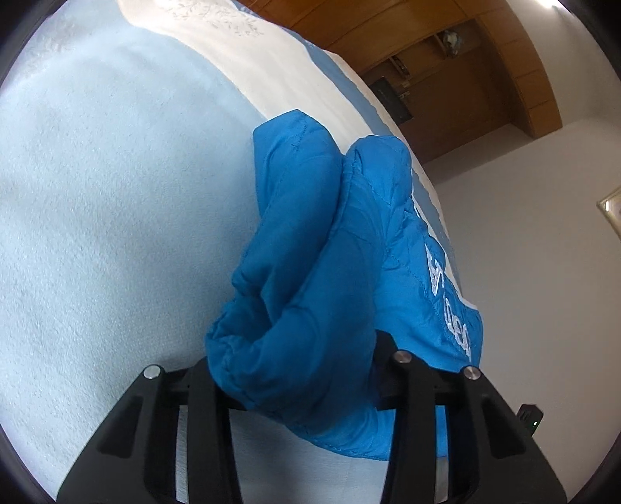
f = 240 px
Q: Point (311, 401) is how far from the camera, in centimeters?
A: 6.7 centimeters, roughly.
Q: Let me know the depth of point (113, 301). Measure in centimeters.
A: Close to 6.0 centimeters.
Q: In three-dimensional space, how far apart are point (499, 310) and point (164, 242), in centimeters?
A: Approximately 140.9 centimeters.
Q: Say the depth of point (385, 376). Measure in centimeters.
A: Point (385, 376) sits about 7.1 centimeters away.
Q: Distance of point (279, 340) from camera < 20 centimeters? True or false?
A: True.
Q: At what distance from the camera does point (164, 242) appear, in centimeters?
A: Estimated at 8.5 centimeters.
